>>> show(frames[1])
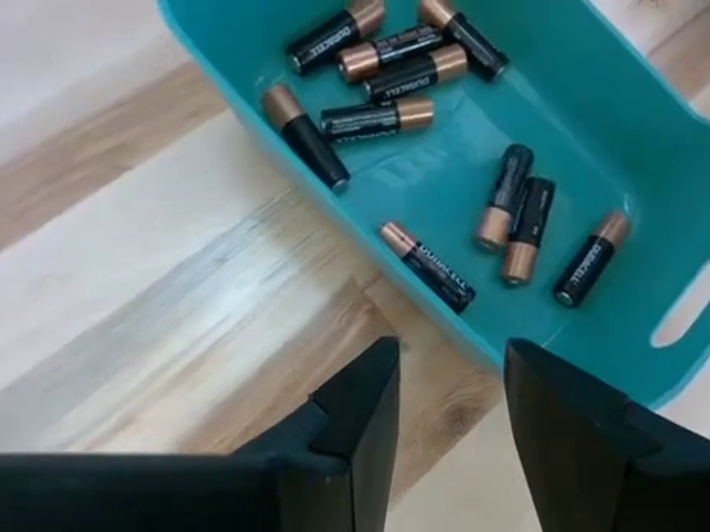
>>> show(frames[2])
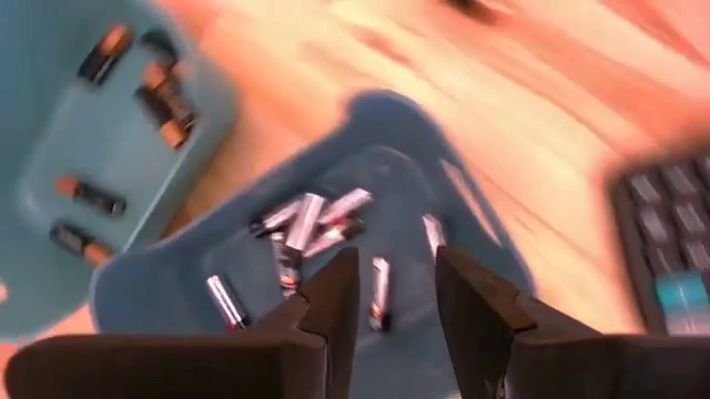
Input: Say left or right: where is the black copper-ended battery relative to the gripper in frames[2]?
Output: left
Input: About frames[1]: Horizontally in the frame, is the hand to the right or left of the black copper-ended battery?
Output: left
